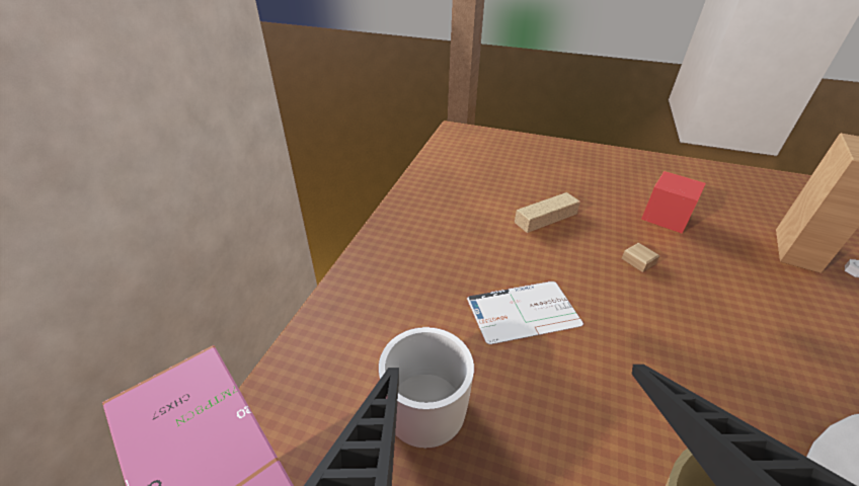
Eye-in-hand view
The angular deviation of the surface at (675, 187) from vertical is 89°.
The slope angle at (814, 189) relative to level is 90°.
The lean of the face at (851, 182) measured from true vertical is 0°.
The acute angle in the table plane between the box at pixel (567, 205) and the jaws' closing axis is 28°.
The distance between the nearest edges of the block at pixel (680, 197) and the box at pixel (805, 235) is 8 cm.
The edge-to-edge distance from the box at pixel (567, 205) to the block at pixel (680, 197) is 7 cm.
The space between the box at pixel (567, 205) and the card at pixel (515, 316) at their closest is 7 cm.
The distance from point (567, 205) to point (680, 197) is 11 cm.
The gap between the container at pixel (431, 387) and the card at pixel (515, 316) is 5 cm.
